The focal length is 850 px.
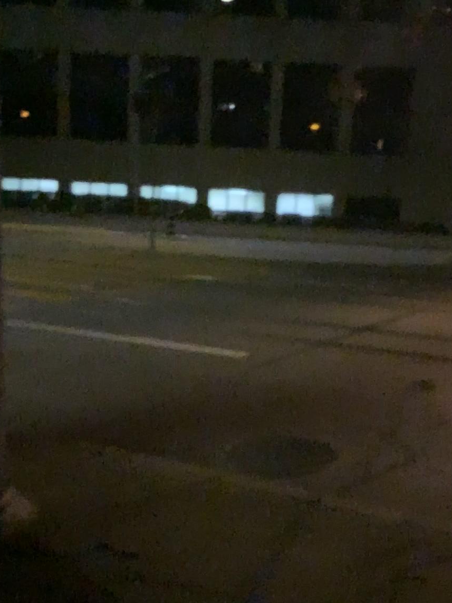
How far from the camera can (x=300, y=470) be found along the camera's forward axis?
15.3 ft

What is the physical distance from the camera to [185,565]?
3.24 meters

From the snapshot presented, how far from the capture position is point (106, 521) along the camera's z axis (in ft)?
12.2

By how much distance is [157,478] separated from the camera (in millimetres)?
4379

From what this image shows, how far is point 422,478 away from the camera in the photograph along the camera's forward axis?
4688 mm

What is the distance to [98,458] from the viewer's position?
15.4 feet

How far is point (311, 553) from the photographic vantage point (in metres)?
3.42
